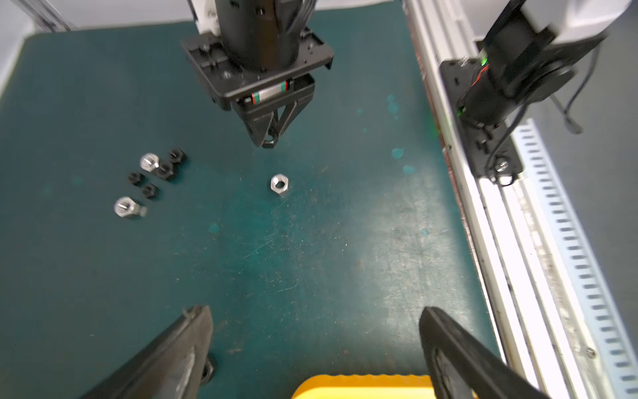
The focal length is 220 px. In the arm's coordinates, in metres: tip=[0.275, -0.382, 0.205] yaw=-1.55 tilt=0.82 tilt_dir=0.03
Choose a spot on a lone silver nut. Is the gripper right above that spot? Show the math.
Lone silver nut: pixel (280, 183)
Going straight down, the gripper lands at: (316, 294)
Error right in the picture: about -0.050 m
Error up in the picture: about 0.134 m
Picture right, in the arm's axes = (cos(yaw), sin(yaw)) = (cos(-1.55), sin(-1.55)) = (0.021, -1.000)
Picture up, in the arm's axes = (-sin(yaw), cos(yaw)) = (1.000, 0.021)
Move = error right * picture right + error up * picture up = -0.050 * (0.021, -1.000) + 0.134 * (1.000, 0.021) = (0.133, 0.053) m
New position = tip + move = (0.275, -0.382) + (0.133, 0.053) = (0.408, -0.329) m
Distance to move = sqrt(0.133^2 + 0.053^2) = 0.143 m
Lined up (within 0.02 m)? 0.143 >= 0.02, so no
